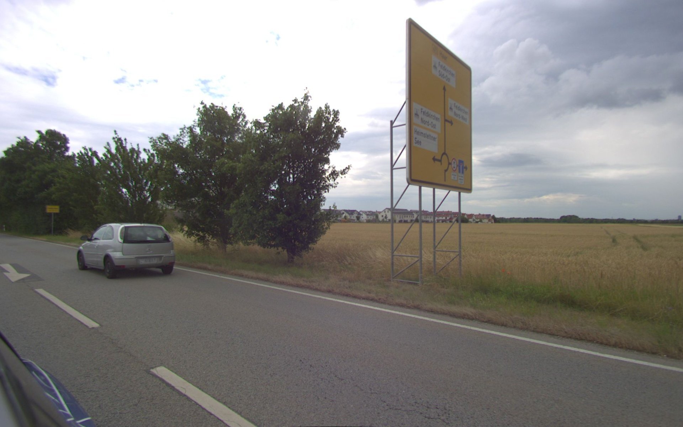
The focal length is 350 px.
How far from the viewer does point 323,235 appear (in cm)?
1222

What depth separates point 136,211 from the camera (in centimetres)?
2161

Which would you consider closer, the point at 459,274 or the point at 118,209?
the point at 459,274

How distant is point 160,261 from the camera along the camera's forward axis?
317 inches

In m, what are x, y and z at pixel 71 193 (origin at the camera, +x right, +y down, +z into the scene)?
(-20.50, -1.44, 27.46)

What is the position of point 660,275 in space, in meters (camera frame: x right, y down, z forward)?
(7.46, 1.40, 8.16)

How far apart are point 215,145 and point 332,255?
6.41m

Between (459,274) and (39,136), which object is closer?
(459,274)

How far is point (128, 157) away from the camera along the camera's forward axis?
20475 mm

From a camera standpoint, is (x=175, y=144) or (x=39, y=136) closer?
(x=175, y=144)

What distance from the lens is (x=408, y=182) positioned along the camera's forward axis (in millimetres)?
8157

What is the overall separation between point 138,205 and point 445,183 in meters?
19.4

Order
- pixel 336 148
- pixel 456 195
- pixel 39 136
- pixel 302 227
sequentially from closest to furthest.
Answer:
pixel 456 195 < pixel 302 227 < pixel 336 148 < pixel 39 136

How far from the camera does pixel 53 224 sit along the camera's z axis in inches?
1353

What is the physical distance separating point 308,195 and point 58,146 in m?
41.6

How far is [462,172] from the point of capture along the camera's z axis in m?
9.58

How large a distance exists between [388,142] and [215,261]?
6.87m

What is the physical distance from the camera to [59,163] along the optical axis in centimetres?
3864

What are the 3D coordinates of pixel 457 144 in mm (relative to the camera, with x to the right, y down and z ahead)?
(3182, -1731, 9334)

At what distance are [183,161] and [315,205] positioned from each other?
6250 millimetres

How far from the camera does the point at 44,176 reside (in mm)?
35043

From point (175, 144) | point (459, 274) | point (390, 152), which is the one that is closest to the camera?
point (390, 152)

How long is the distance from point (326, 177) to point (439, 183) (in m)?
5.36
